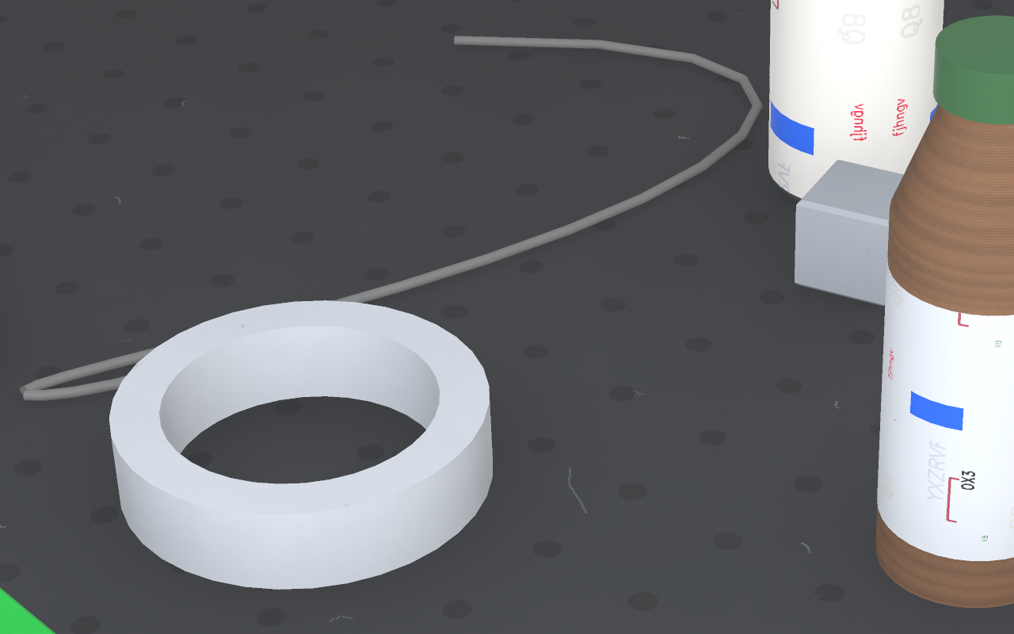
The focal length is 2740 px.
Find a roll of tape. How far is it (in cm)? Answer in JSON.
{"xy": [312, 515], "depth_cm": 70.0}
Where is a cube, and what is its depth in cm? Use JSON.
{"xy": [846, 232], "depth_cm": 80.9}
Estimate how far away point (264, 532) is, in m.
0.703
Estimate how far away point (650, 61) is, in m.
0.957
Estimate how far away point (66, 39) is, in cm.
98.9
